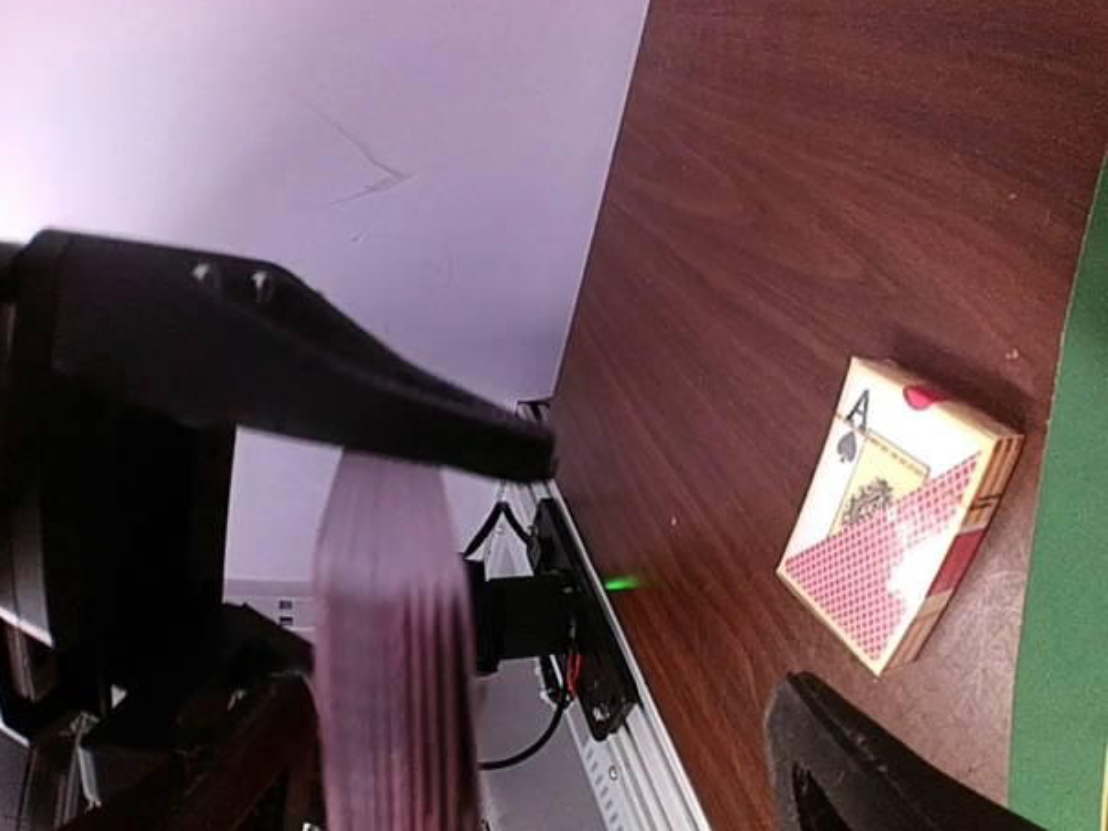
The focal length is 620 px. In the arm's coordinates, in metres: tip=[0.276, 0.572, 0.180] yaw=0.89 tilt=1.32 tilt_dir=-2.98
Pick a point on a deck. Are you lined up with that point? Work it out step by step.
Deck: at (881, 521)
Going straight down, the gripper lands at: (1022, 605)
Gap right in the picture ≈ -0.041 m
Gap up in the picture ≈ 0.032 m
Picture right, in the arm's axes = (cos(yaw), sin(yaw)) = (cos(0.89), sin(0.89)) = (0.629, 0.777)
Picture up, in the arm's axes = (-sin(yaw), cos(yaw)) = (-0.777, 0.629)
Move = gap right · picture right + gap up · picture up = -0.041 · (0.629, 0.777) + 0.032 · (-0.777, 0.629) = (-0.051, -0.012) m
Target = tip + move = (0.276, 0.572) + (-0.051, -0.012) = (0.225, 0.560) m
Length of the move = √((-0.051)² + (-0.012)²) = 0.052 m
Lined up (within 0.02 m)? 0.052 ≥ 0.02, so no
